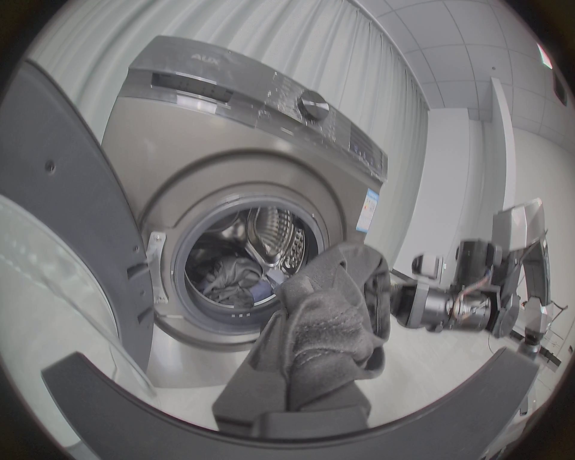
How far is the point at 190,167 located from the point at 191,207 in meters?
0.06

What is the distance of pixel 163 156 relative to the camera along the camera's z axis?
0.522ft

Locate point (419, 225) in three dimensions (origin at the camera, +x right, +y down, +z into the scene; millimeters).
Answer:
(1963, -68, 1890)

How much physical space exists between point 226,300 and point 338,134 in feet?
1.55

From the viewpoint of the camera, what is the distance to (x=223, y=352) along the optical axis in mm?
307

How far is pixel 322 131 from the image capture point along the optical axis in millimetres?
247

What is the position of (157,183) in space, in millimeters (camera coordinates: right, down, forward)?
(-175, -62, 166)

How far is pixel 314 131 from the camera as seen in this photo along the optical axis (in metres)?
0.24

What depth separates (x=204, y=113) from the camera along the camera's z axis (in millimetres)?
163

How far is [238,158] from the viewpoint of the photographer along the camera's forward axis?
212 millimetres

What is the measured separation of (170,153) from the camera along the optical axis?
16.3cm

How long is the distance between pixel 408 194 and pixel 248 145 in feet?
7.33

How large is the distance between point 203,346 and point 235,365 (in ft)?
0.48

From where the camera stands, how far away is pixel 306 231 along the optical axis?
13.34 inches

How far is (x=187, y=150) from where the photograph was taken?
172mm

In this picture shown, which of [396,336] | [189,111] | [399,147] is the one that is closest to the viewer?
[189,111]

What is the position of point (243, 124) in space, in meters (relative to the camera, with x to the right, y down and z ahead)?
(-0.063, -0.151, 0.192)

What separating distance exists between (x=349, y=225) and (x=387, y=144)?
140.5 cm

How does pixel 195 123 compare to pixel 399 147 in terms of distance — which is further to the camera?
pixel 399 147

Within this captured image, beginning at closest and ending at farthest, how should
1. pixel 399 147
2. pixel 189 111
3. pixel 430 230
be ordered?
pixel 189 111 → pixel 399 147 → pixel 430 230

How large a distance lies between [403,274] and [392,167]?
1.67m

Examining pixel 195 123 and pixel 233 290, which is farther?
pixel 233 290

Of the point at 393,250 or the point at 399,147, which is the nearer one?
the point at 399,147
